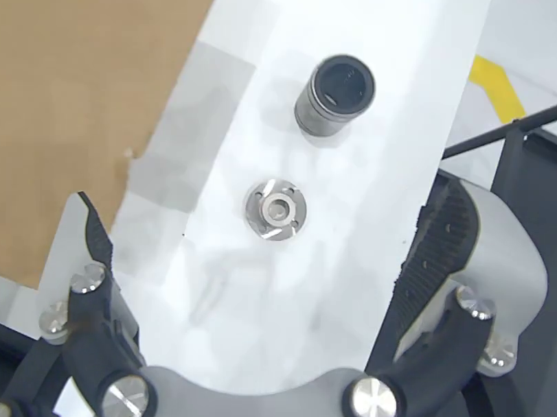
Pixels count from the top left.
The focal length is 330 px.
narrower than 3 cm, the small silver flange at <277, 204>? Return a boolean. False
